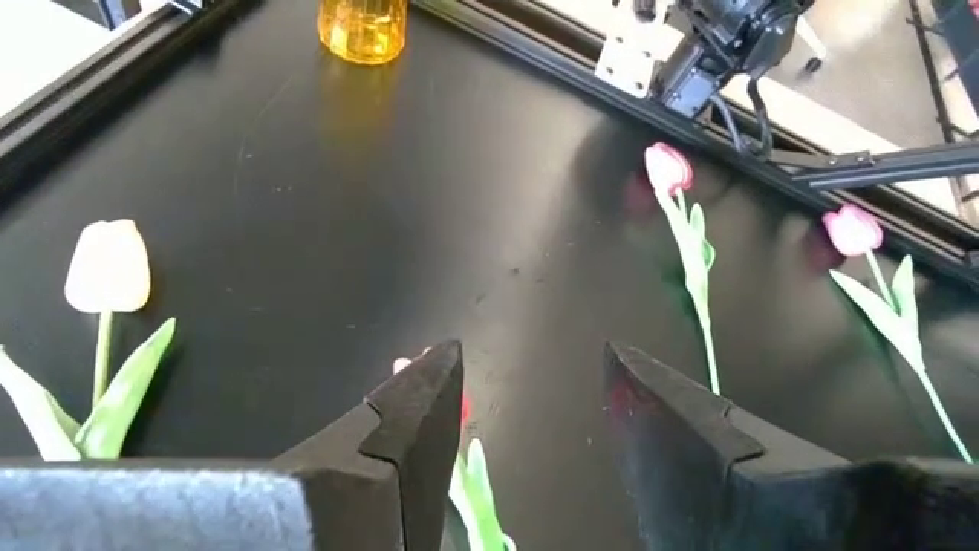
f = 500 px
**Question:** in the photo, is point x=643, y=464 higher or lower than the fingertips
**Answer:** lower

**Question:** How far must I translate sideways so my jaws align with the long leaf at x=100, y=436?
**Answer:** 0.181 m to the left

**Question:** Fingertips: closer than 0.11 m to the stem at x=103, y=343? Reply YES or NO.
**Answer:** NO

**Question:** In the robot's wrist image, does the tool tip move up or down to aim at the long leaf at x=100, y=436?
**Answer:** down

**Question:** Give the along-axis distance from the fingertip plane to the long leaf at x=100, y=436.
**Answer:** 0.080 m

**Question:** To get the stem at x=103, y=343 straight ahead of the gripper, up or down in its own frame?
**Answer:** down

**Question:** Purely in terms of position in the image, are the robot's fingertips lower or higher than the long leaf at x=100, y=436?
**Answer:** higher

